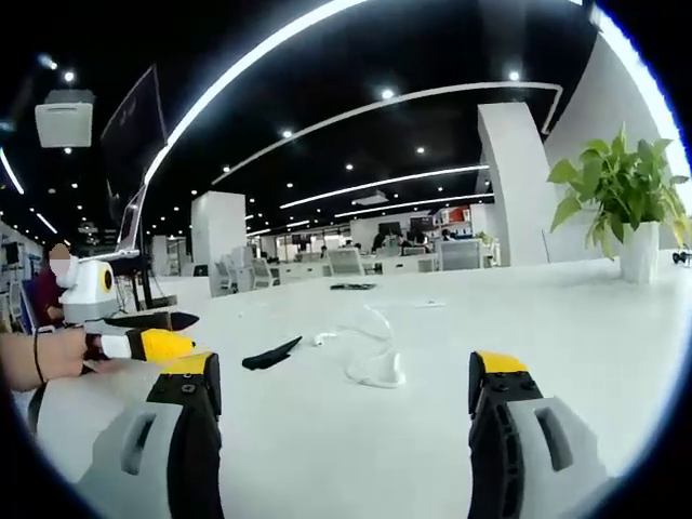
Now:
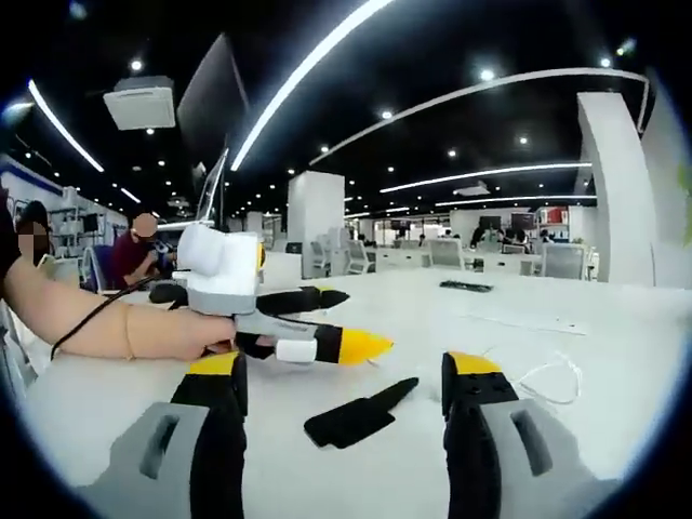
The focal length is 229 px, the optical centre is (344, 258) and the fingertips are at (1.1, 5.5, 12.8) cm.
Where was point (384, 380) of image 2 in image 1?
[283, 342]
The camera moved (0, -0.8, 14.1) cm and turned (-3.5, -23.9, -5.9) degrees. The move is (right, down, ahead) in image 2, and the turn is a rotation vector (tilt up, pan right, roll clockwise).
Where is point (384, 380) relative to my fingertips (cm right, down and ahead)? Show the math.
Match in image 1: (283, 342)
Lens distortion: too large to triangulate
Depth ≈ 17.4 cm
Right of the camera ≈ 3.5 cm
Down from the camera ≈ 10.5 cm
Offset = (right, down, depth) - fingertips = (3.5, 10.5, 17.4) - (1.1, 5.5, 12.8) = (2.4, 5.0, 4.6) cm
Is that point where the fingertips would close? no
